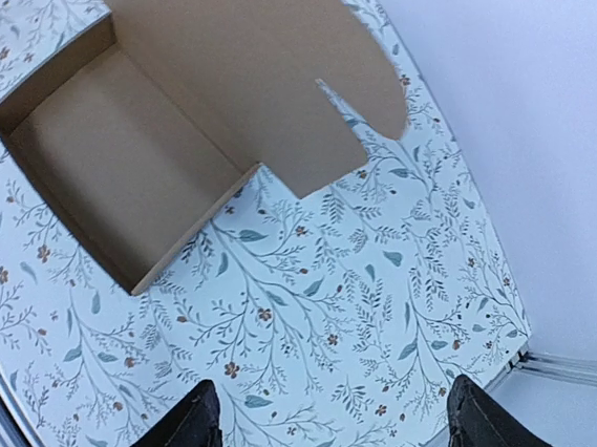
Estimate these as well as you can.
Relative to my fingertips, how far to the side is the cardboard at (151, 119)? Answer in a sentence. The lateral offset of the cardboard at (151, 119) from the gripper fingertips is 21 centimetres to the left.
how much further does the gripper need to advance to be level with the cardboard at (151, 119)
Answer in a sentence. Counting only the direction the gripper points, the cardboard at (151, 119) is ahead of the jaw tips by 32 centimetres.
